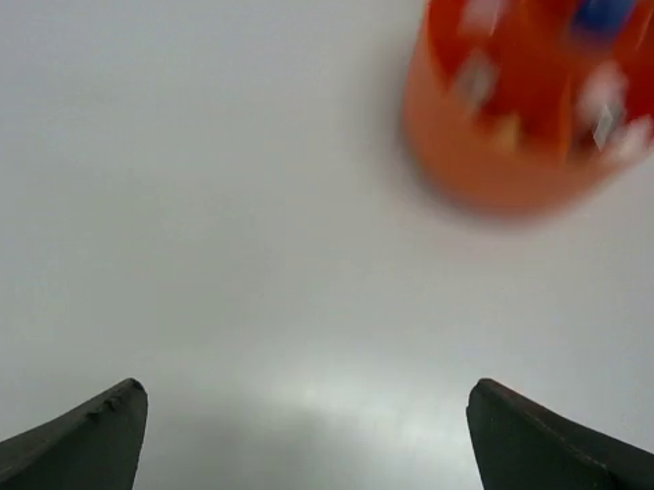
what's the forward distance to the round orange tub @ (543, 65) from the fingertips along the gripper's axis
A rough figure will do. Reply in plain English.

7 inches along the approach axis.

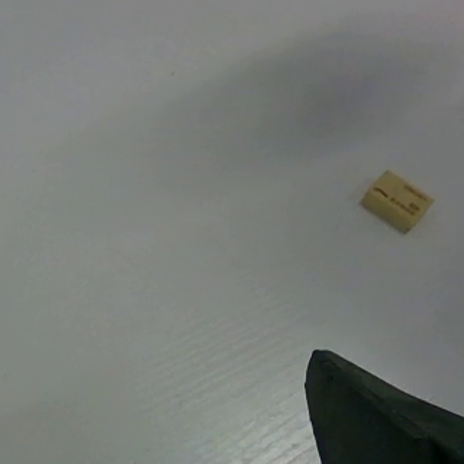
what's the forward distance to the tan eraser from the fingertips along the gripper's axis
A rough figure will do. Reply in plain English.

6 inches along the approach axis.

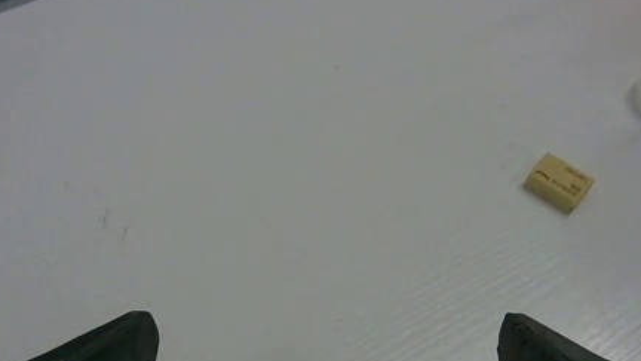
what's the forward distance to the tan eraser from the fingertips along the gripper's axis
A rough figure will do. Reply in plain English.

6 inches along the approach axis.

